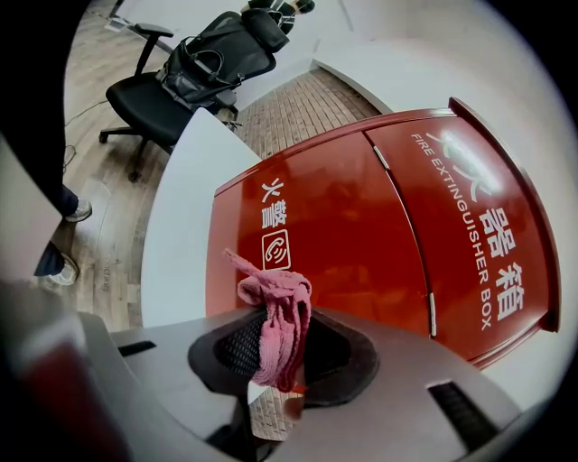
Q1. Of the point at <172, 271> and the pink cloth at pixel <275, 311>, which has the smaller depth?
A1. The pink cloth at pixel <275, 311>

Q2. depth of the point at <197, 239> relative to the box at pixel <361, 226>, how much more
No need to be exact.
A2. 0.12 m

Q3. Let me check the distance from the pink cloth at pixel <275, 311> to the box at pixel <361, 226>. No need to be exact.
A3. 0.11 m

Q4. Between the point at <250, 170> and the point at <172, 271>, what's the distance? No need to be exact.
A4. 0.22 m

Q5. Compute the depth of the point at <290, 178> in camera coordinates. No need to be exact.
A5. 0.18 m

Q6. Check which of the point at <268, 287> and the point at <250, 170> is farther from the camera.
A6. The point at <250, 170>

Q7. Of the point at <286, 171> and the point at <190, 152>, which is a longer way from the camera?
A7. The point at <190, 152>

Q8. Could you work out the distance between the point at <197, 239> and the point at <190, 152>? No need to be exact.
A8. 0.21 m

